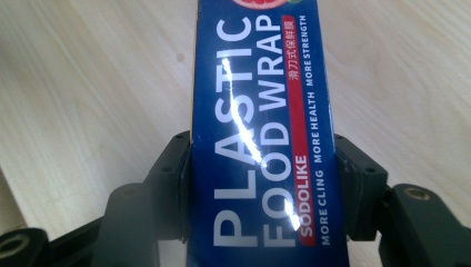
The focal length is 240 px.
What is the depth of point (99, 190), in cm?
15.8
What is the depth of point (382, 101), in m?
0.147
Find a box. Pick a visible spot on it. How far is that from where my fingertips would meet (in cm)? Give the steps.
Where the fingertips would meet: pixel (254, 151), depth ≈ 11.2 cm
Box: pixel (266, 197), depth ≈ 6.8 cm
Forward = object depth − fingertip depth = 6.8 − 11.2 = -4.4 cm
Right of the fingertips ≈ 0.0 cm
Down from the fingertips ≈ 1.0 cm
Total distance = √(forward² + right² + down²) = √((-4.4)² + 0.0² + 1.0²) = 4.5 cm
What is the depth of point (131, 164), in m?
0.159
